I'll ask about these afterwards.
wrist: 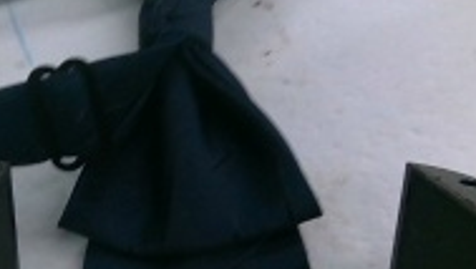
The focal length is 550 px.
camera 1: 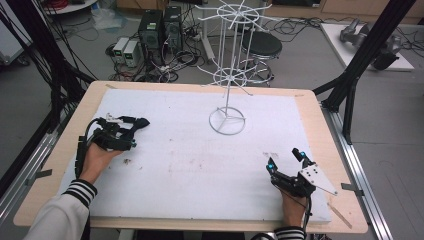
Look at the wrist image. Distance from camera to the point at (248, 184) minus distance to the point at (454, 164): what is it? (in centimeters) -2 centimeters
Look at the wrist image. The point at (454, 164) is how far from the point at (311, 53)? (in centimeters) 4 centimeters
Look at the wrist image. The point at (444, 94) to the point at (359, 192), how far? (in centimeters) 3 centimeters
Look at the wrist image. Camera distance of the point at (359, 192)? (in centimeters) 12 centimeters
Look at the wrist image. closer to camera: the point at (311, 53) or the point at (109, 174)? the point at (109, 174)
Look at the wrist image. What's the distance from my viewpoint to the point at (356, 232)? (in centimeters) 12 centimeters
